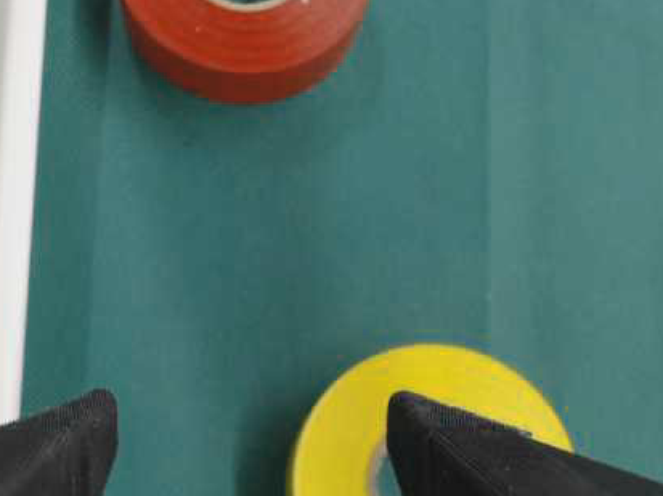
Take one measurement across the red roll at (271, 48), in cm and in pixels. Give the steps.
Physical span ≈ 6.1 cm
Edge pixels: (135, 48), (347, 48)
Span in pixels = 347 - 135 = 212 px
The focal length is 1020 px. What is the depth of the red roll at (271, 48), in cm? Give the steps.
Distance = focal length × physical span / span in pixels = 1020 × 6.1 / 212 = 29.3 cm
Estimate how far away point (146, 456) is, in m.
0.275
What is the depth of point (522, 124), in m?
0.303
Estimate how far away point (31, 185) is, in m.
0.248
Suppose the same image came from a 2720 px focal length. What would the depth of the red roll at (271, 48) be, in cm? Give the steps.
Distance = focal length × physical span / span in pixels = 2720 × 6.1 / 212 = 78.3 cm
